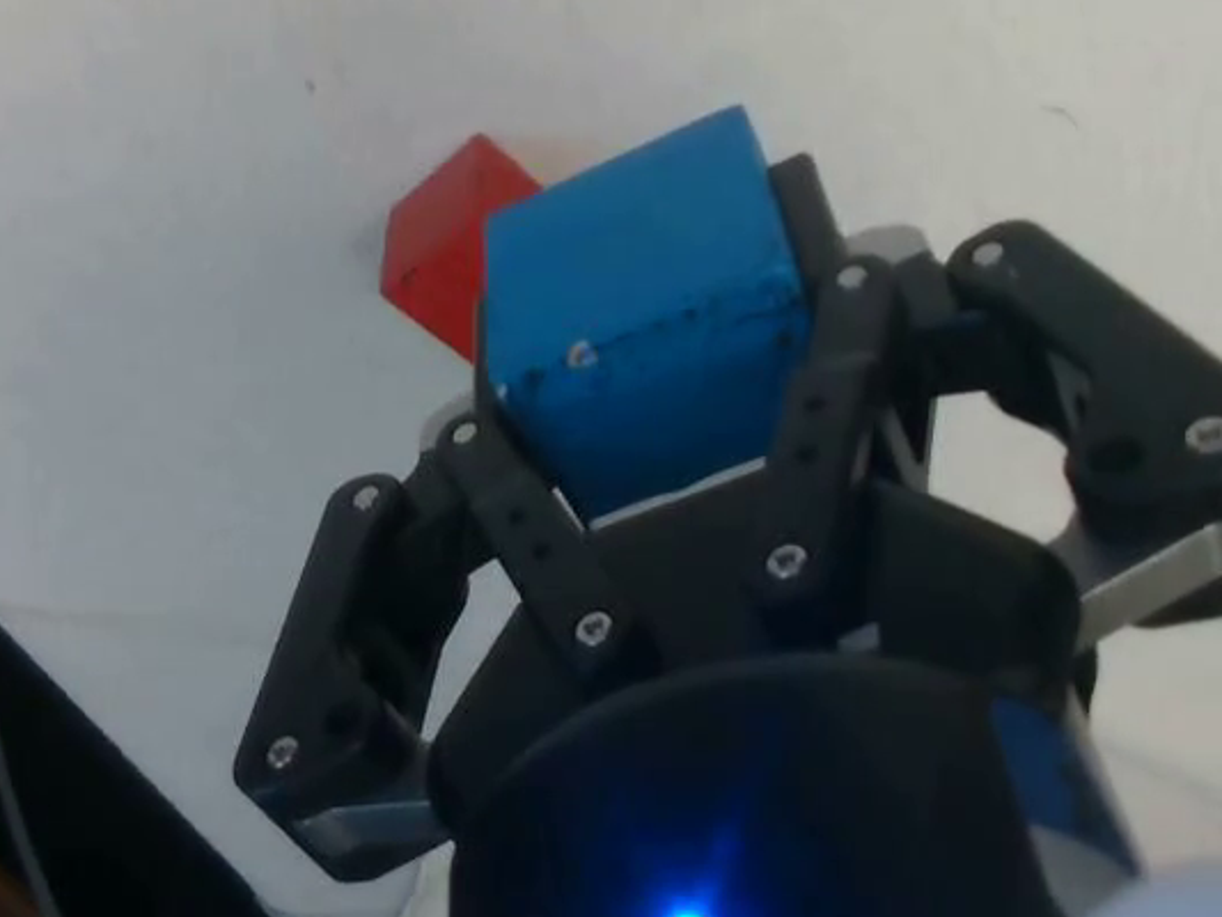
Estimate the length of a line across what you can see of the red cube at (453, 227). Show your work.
Actual size ≈ 7.0 cm
Endpoints: (416, 322), (489, 139)
Size in pixels = √((489 − 416)² + (322 − 139)²) = 197 px
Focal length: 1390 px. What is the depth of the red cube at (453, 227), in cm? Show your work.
Distance = focal length × actual size ÷ size in pixels = 1390 × 7.0 ÷ 197 = 49.4 cm
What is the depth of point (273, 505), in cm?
65.1
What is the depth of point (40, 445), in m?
0.631
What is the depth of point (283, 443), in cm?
62.0
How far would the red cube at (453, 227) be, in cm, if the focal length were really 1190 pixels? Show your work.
Distance = focal length × actual size ÷ size in pixels = 1190 × 7.0 ÷ 197 = 42.3 cm
